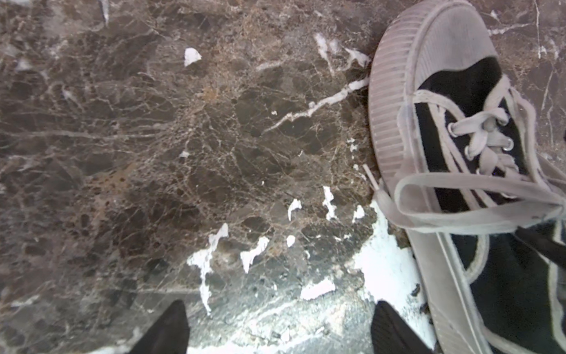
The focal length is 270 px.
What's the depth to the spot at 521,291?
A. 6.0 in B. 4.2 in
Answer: A
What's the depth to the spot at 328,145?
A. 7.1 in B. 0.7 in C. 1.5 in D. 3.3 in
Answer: A
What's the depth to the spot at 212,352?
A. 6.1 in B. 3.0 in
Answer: A
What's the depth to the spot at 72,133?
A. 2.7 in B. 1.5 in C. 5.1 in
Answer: C
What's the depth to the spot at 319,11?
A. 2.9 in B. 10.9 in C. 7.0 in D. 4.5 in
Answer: C
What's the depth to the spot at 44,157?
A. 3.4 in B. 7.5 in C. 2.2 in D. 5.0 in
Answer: D
